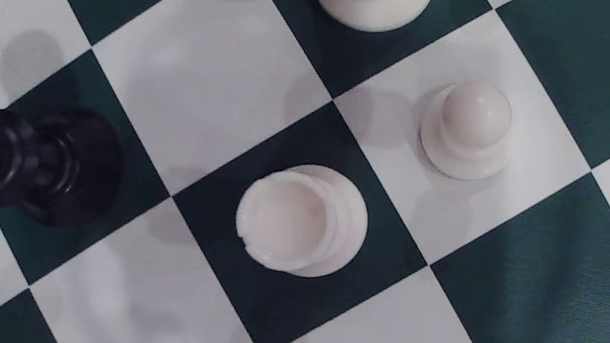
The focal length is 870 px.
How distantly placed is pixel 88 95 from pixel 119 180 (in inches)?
0.75

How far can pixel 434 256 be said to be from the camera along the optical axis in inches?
6.34

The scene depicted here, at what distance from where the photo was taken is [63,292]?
17.0 centimetres

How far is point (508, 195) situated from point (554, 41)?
0.105 ft

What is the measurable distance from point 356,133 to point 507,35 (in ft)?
0.116

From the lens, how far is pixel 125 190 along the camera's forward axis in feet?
0.558

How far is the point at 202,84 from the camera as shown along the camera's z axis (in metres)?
0.170

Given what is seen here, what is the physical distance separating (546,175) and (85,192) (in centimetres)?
8.8

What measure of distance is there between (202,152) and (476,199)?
0.053 metres

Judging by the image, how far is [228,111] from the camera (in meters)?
0.169

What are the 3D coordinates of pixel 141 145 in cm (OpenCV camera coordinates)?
(-3.2, -0.6, 17.0)

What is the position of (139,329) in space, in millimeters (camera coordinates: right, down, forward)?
(-33, 31, 168)

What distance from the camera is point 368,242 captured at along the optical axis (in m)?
0.163

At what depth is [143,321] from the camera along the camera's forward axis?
0.550ft

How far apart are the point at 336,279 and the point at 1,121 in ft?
0.226

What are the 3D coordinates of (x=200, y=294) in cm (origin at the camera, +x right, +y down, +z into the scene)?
(-2.0, 2.4, 16.7)

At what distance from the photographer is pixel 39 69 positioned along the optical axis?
175 mm

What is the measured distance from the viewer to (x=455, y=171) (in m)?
0.159
